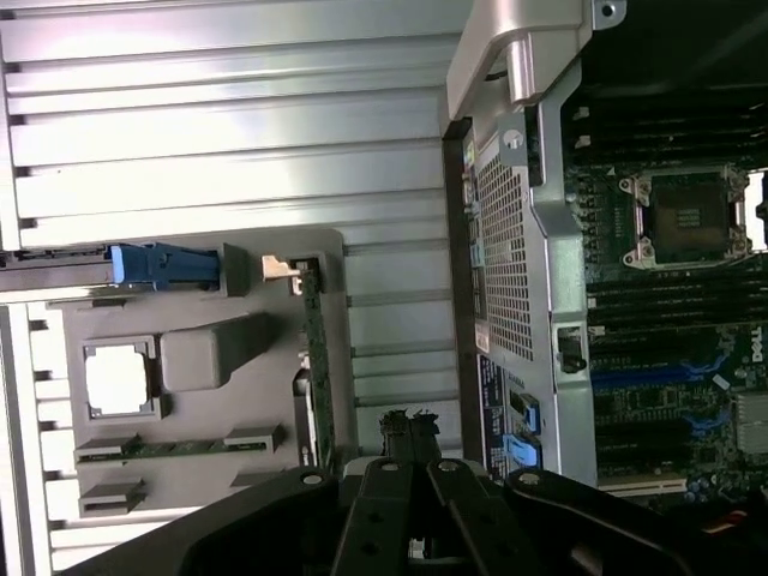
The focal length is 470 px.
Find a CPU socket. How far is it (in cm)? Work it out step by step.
Location: (689, 209)
Opposite edges: (634, 220), (744, 215)
Span in pixels = √((744 − 634)² + (220 − 215)²) = 110 px
Physical span ≈ 8.2 cm
Distance = focal length × physical span / span in pixels = 470 × 8.2 / 110 = 35.0 cm
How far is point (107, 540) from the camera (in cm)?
37.5
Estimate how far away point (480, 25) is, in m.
0.22
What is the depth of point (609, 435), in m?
0.36
